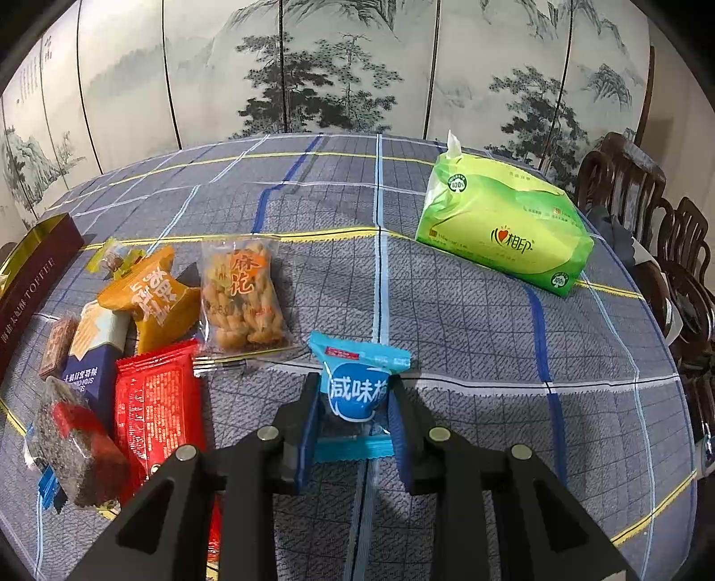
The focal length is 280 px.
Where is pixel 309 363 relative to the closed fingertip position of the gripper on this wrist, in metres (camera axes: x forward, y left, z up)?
(0.006, 0.022, 0.009)

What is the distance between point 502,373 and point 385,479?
3.31 inches

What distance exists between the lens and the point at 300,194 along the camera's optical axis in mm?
253

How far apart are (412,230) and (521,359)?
13.4 centimetres

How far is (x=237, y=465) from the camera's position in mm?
61

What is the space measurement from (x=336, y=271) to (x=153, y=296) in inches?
4.58

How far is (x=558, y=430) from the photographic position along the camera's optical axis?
10.7cm

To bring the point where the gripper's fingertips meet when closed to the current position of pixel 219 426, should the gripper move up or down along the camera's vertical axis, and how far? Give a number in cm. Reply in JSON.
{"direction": "down", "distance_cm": 1.9}

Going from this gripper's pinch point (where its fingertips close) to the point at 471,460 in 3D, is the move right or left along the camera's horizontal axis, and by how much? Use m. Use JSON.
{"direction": "right", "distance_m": 0.032}

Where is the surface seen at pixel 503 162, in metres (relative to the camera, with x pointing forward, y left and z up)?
(0.399, -0.279, 0.272)

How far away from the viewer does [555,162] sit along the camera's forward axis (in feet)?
2.48

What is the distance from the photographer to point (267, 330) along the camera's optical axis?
132 mm

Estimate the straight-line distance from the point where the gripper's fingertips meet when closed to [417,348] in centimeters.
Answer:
3.8

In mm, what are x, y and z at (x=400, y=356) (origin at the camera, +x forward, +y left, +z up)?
(120, -21, -21)

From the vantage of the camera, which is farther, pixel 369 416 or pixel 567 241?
pixel 567 241

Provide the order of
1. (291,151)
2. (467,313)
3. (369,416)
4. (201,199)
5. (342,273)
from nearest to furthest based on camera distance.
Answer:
(369,416), (467,313), (342,273), (201,199), (291,151)

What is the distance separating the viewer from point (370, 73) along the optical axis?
645 millimetres

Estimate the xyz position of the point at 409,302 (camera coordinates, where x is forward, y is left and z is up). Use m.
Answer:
(0.163, -0.034, 0.004)

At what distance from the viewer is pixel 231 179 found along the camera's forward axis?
291 millimetres

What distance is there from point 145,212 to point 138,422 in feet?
0.90

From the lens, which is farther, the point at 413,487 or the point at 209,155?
the point at 209,155

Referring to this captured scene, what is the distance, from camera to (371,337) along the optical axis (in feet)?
0.47

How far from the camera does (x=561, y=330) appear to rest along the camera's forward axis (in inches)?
5.80

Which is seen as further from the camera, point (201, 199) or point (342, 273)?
point (201, 199)

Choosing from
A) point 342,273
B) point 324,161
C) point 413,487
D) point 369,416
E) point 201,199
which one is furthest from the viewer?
point 324,161

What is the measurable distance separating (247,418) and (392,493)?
73 millimetres

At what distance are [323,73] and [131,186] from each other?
2.257 feet
